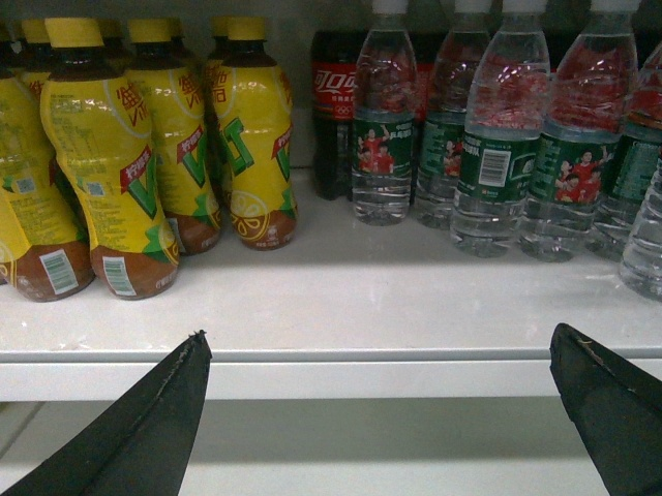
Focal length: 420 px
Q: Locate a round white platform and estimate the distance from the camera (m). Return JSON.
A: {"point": null, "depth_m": null}
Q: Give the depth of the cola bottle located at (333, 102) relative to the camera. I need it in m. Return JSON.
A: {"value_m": 0.452}
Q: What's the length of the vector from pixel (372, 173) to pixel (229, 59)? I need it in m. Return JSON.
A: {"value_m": 0.174}
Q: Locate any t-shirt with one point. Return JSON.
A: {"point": null}
